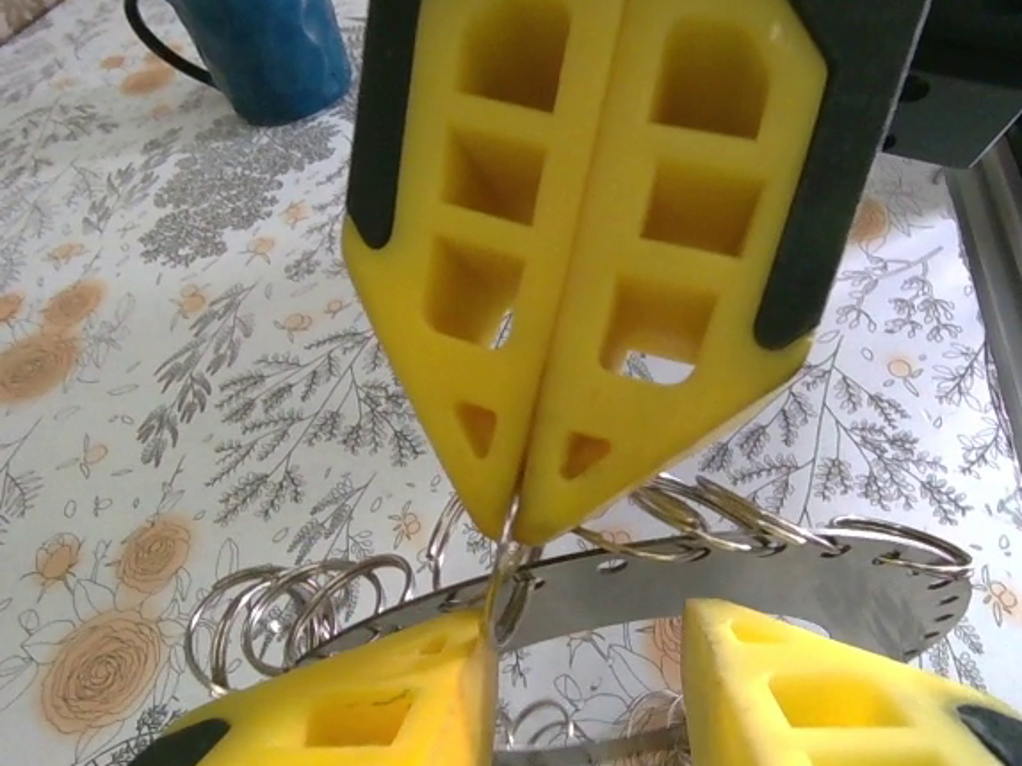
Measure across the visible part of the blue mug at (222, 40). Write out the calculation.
Physical size ~ 12.4 cm
Edge pixels: (141, 40), (342, 40)
Apparent size = 342 - 141 = 201 px
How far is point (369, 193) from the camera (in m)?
0.073
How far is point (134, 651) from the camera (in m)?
0.236
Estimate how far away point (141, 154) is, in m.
0.440
